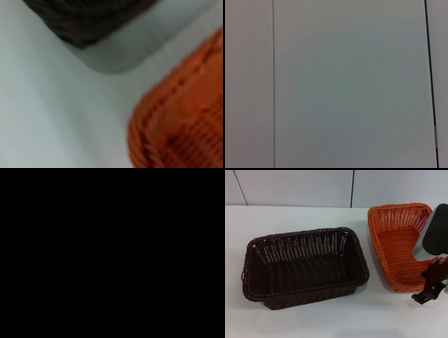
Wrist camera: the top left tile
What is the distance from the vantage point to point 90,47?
0.936ft

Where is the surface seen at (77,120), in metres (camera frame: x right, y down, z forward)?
(-0.028, 0.031, 0.267)

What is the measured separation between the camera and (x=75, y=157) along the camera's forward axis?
260 millimetres

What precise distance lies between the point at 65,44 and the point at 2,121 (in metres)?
0.084

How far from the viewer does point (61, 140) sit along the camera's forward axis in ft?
0.858

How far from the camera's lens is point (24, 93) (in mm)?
263

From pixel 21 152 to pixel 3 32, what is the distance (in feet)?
0.337

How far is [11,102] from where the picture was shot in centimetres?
26.0

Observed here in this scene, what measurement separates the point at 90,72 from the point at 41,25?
60 millimetres

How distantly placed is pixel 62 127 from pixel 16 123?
0.037 meters

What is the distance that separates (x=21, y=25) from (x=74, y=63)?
0.056 metres

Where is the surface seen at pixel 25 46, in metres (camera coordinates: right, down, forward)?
(-0.074, -0.032, 0.272)

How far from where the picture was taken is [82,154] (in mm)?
261

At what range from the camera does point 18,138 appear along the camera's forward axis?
0.256 meters

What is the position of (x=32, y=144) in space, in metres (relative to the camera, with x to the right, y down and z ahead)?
(-0.064, 0.049, 0.257)

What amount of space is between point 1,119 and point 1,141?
17 mm

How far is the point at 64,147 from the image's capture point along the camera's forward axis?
26.1cm

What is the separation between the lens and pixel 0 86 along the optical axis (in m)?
0.261
